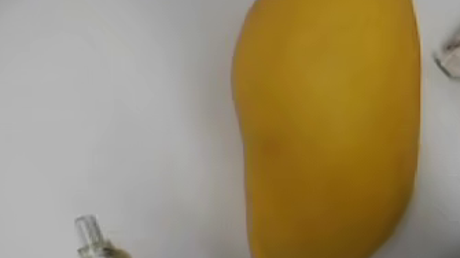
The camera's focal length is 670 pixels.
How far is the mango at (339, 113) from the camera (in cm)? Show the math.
True span ≈ 6.0 cm
Edge pixels: (238, 113), (419, 113)
Apparent span = 419 − 238 = 181 px
Depth = focal length × true span ÷ apparent span = 670 × 6.0 ÷ 181 = 22.2 cm
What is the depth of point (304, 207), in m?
0.21
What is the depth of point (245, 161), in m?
0.24
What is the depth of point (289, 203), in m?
0.21
